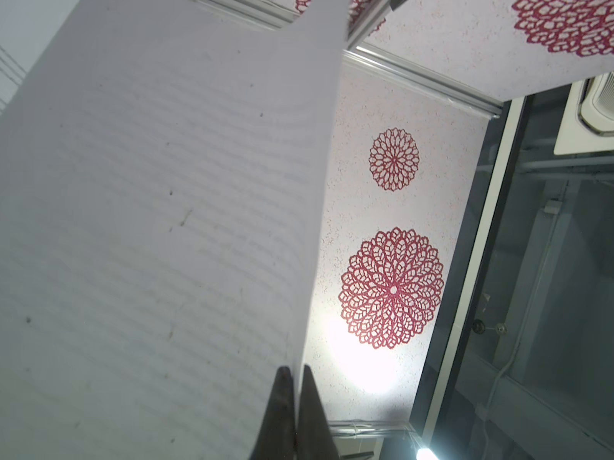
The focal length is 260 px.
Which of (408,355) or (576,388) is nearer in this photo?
(408,355)

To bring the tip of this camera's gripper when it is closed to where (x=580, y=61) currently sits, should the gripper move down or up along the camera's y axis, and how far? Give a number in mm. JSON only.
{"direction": "up", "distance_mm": 388}

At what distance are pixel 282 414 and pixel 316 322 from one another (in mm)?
755

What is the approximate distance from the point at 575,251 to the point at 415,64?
1.830m

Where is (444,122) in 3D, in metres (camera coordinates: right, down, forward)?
(0.417, -0.309, 0.802)

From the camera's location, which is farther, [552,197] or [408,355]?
[552,197]

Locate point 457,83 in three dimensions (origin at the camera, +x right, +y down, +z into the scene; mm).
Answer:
(428, -393, 752)

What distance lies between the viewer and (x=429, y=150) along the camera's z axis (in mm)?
804

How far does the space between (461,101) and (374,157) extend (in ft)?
1.022

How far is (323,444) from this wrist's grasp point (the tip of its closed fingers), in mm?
37

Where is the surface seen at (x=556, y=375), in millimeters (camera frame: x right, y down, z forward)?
(1587, 867, 1722)

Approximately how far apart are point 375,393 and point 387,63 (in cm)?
96.0

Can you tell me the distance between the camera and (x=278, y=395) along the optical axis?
7.3 cm

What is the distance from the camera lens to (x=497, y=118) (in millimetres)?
839

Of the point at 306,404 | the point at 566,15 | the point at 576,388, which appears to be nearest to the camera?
the point at 306,404

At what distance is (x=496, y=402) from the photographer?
6.232 ft

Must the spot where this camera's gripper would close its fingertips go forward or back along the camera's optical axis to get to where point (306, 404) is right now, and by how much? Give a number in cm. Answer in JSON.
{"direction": "back", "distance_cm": 2.3}

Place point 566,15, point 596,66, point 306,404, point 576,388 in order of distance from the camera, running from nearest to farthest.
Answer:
point 306,404
point 566,15
point 596,66
point 576,388

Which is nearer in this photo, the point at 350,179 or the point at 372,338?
the point at 350,179

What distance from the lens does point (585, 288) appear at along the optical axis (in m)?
1.682

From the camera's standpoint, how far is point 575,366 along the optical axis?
1.672 m

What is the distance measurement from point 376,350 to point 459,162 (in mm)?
631

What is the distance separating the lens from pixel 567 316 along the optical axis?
171.9 centimetres

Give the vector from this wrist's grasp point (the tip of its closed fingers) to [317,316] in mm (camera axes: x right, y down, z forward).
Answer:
(34, 197, 691)

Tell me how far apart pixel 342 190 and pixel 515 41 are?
46.8 centimetres

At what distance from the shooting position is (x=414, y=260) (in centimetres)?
85.1

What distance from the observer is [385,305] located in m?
0.847
